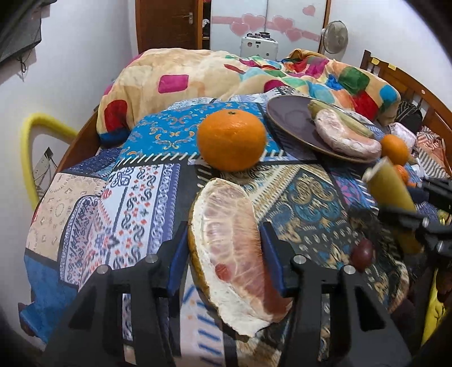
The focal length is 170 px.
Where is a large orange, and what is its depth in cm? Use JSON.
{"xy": [231, 140], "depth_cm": 13.3}
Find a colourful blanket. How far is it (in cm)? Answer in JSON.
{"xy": [197, 73], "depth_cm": 45.7}
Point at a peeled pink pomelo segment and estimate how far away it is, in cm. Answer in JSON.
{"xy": [226, 248], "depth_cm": 9.6}
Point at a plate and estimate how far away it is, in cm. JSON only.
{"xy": [288, 121], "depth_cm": 22.8}
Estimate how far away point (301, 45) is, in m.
1.445
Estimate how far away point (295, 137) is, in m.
0.179
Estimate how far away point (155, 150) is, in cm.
19.1
